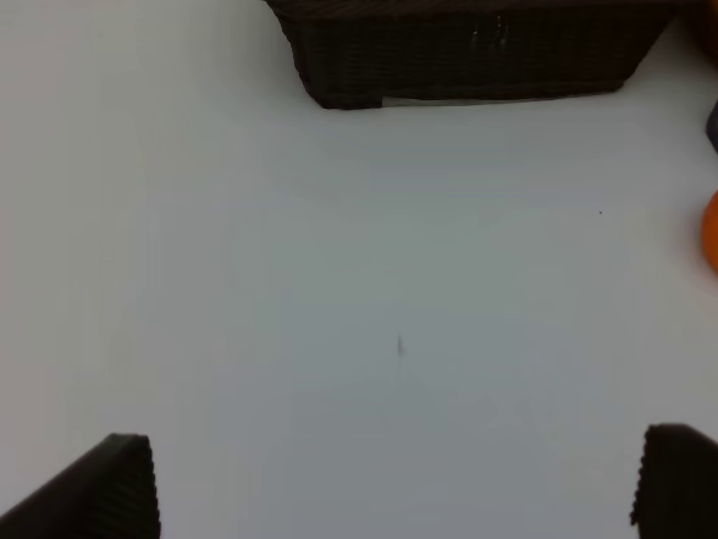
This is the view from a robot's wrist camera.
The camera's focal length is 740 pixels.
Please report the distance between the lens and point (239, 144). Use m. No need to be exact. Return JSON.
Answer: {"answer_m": 0.52}
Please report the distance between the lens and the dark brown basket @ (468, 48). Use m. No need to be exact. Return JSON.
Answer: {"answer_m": 0.50}
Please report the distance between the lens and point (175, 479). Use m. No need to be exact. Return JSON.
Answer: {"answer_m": 0.38}
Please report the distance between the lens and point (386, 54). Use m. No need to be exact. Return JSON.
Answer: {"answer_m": 0.49}
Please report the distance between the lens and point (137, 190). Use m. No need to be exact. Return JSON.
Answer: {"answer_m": 0.49}
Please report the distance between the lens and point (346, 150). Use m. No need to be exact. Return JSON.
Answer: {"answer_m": 0.52}
